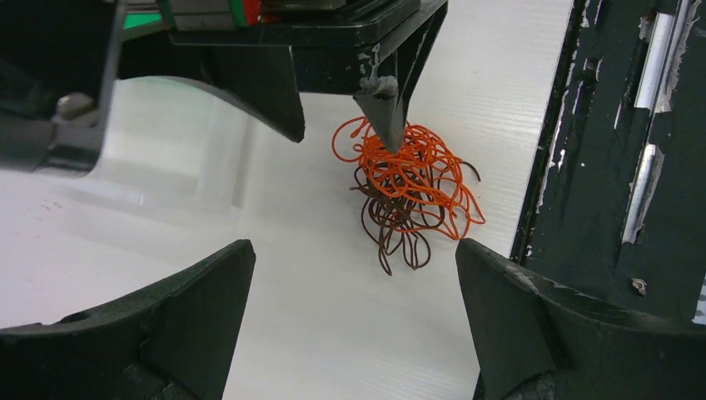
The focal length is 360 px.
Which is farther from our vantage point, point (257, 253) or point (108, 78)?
point (257, 253)

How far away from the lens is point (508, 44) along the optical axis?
0.282 m

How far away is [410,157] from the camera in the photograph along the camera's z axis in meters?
0.267

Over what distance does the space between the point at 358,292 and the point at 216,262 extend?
0.670 ft

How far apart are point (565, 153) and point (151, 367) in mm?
288

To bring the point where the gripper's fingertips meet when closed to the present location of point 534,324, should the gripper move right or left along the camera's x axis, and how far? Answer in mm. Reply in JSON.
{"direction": "right", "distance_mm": 43}

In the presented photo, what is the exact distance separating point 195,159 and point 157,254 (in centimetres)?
10.0

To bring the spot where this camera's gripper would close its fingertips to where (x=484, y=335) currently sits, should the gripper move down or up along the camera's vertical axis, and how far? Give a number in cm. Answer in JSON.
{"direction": "down", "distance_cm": 2.5}

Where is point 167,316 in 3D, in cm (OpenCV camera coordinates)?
(-4.4, 2.6, 8.1)

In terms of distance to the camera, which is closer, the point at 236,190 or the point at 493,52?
the point at 493,52

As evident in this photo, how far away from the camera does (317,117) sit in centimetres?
31.5

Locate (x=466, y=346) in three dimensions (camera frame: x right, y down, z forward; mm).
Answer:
(85, 115, 284)

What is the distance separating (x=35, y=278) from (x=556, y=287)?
0.494 meters

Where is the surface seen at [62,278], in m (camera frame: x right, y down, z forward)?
(-0.311, 0.081, 0.373)

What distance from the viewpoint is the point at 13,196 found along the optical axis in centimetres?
39.0

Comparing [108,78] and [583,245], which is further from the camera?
[583,245]

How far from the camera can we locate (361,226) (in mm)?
304

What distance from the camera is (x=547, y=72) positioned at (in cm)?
27.5

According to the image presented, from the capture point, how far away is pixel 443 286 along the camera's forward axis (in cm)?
28.9

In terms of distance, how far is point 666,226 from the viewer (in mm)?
252

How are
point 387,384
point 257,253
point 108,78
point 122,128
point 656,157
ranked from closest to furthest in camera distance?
point 108,78 < point 656,157 < point 387,384 < point 257,253 < point 122,128

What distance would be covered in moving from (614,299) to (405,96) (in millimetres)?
218

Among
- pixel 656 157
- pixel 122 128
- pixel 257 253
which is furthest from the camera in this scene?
pixel 122 128

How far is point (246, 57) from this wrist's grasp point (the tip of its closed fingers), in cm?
9.7

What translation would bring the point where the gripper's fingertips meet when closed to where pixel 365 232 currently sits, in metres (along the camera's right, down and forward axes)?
(0.007, 0.007, 0.154)

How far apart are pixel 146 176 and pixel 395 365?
0.293 meters

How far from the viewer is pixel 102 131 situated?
6.3 cm
